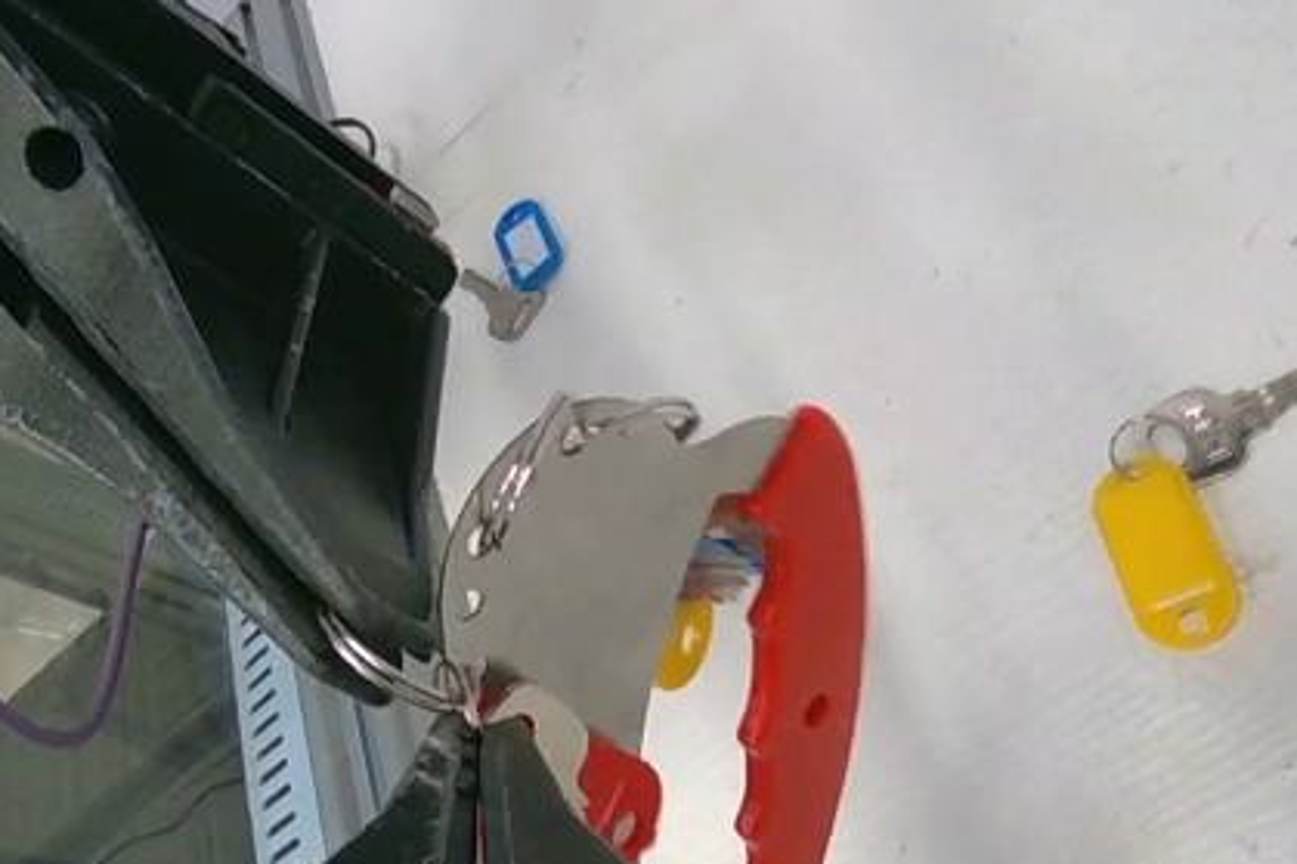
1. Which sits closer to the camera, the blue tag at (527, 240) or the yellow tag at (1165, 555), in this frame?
yellow tag
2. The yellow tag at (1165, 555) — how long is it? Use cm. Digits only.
4.3
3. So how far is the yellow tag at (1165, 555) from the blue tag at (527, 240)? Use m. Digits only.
0.270
